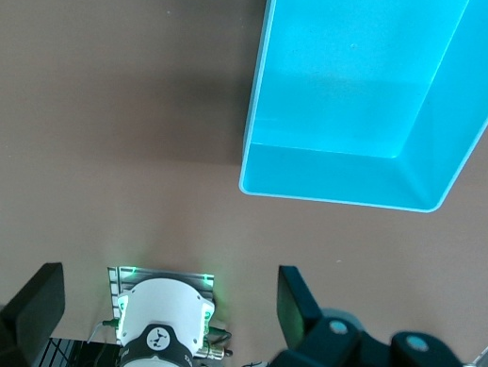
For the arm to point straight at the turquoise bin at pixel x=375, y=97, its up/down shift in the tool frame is 8 centimetres up.
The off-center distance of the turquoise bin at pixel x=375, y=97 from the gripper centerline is 24 centimetres to the right.
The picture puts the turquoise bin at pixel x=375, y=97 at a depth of 47 centimetres.
